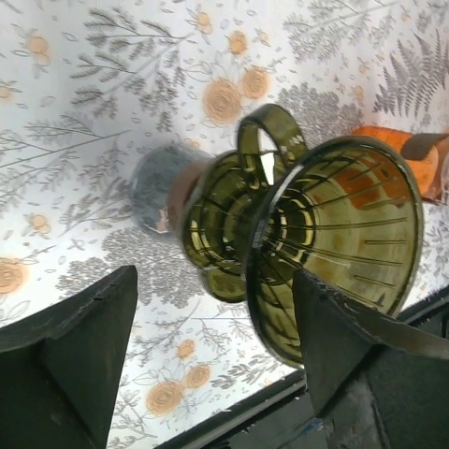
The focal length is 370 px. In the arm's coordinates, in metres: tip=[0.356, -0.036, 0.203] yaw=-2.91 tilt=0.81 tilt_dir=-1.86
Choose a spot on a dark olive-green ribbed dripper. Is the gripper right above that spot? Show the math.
Dark olive-green ribbed dripper: pixel (338, 235)
Where the gripper would land: (111, 212)
Error right in the picture: about 0.098 m
Error up in the picture: about 0.003 m
Picture right, in the arm's axes = (cos(yaw), sin(yaw)) = (cos(-2.91), sin(-2.91)) = (-0.973, -0.230)
Picture up, in the arm's axes = (-sin(yaw), cos(yaw)) = (0.230, -0.973)
Move = error right * picture right + error up * picture up = 0.098 * (-0.973, -0.230) + 0.003 * (0.230, -0.973) = (-0.095, -0.025) m
Target = tip + move = (0.356, -0.036) + (-0.095, -0.025) = (0.261, -0.061) m
Distance to move = sqrt((-0.095)^2 + (-0.025)^2) = 0.098 m
Lined up (within 0.02 m)? 0.098 >= 0.02, so no
